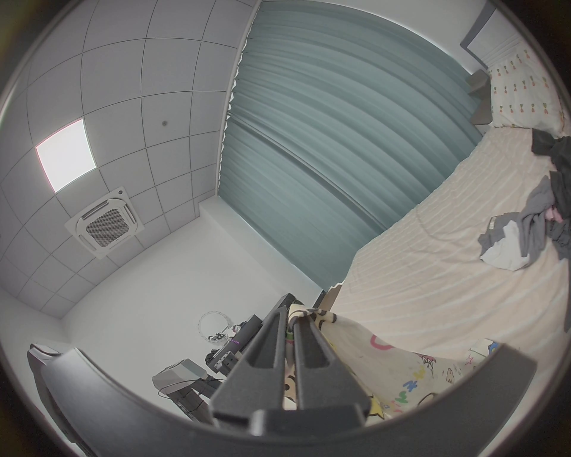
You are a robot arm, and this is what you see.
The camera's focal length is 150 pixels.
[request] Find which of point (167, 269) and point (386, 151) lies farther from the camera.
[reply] point (167, 269)
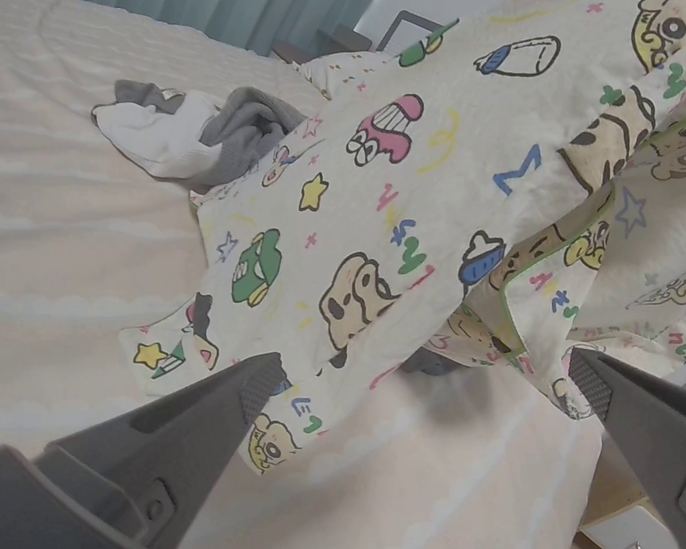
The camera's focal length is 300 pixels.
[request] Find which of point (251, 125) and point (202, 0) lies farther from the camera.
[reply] point (202, 0)
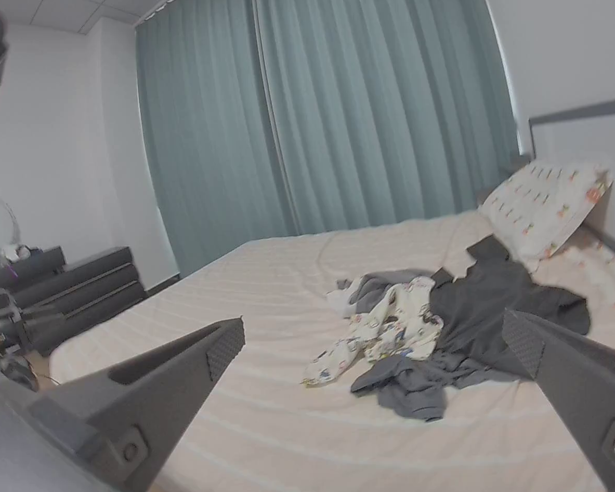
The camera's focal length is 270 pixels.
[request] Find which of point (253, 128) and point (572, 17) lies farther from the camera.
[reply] point (253, 128)
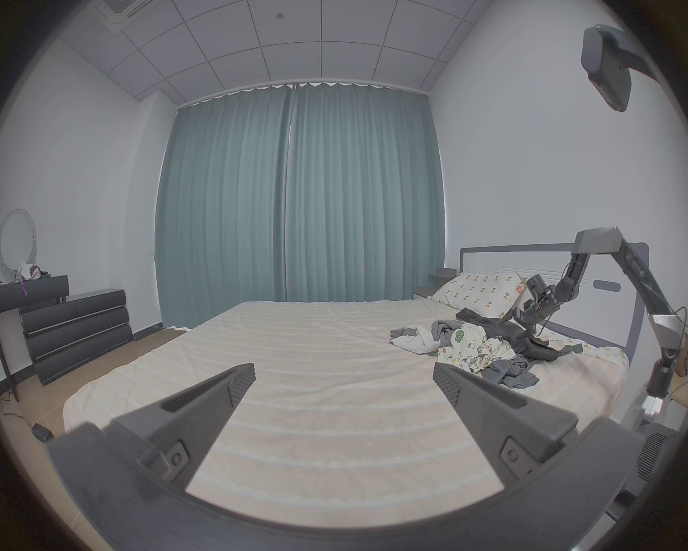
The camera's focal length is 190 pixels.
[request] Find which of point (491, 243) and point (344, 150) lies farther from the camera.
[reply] point (344, 150)
